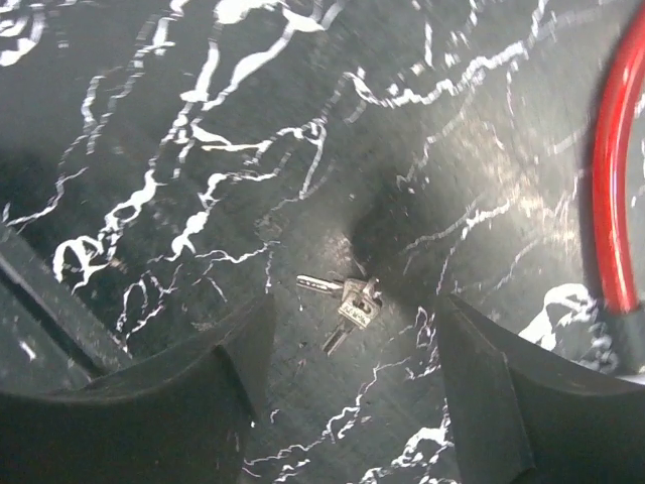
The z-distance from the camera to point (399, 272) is 21.9 centimetres.
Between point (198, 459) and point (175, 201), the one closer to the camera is point (198, 459).
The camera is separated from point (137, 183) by 24.8 centimetres.
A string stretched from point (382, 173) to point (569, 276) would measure 10.3 centimetres.
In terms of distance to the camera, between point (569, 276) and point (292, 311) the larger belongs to point (292, 311).
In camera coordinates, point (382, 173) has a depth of 21.4 centimetres.
